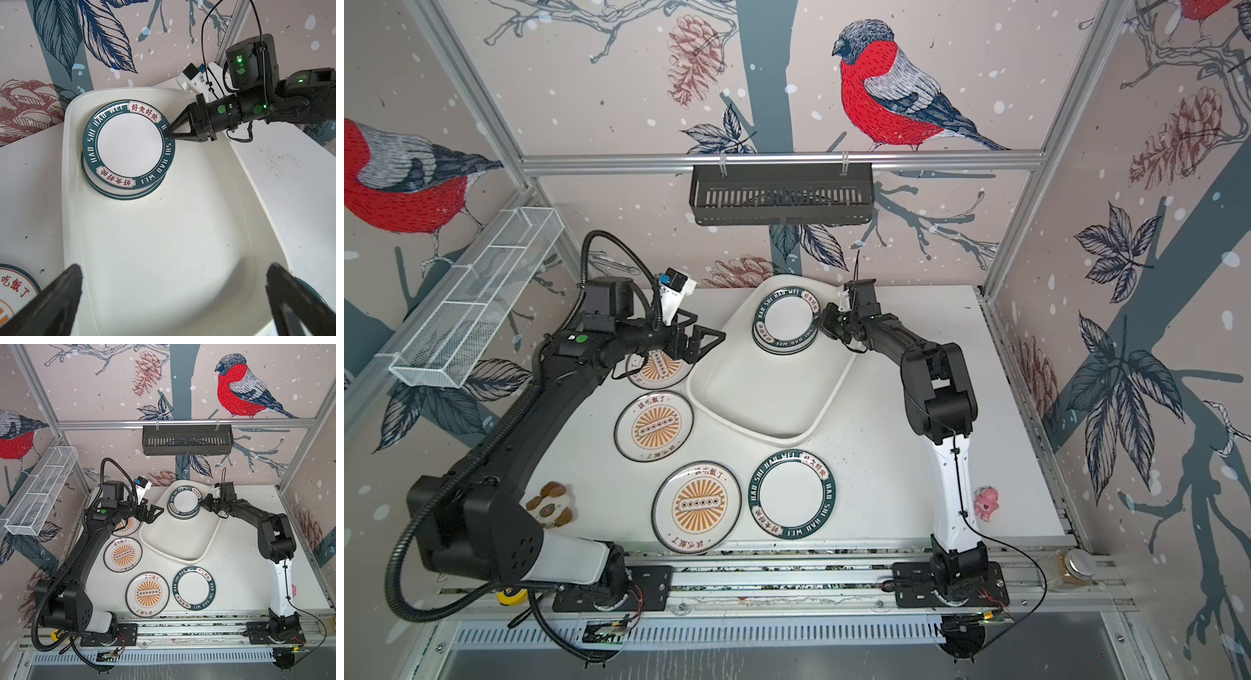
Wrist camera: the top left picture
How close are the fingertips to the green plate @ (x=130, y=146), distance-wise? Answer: 33 centimetres.
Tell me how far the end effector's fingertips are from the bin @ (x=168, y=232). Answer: 28 centimetres.
